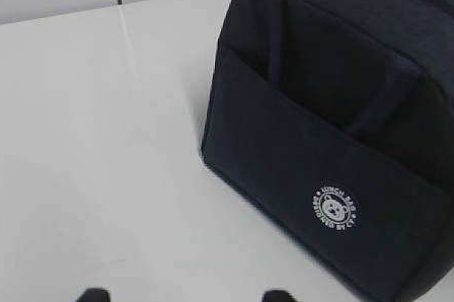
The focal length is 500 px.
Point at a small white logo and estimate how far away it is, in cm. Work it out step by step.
Pixel: (334, 208)
Edges: (318, 191), (352, 225)
Apparent size = sqrt((352 - 318)^2 + (225 - 191)^2) = 48 px
Actual size: about 3.2 cm
Depth = focal length * actual size / apparent size = 500 * 3.2 / 48 = 33.3 cm
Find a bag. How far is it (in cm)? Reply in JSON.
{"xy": [353, 119], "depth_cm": 31.4}
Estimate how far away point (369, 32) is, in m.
0.287
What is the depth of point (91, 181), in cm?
47.6
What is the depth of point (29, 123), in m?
0.540
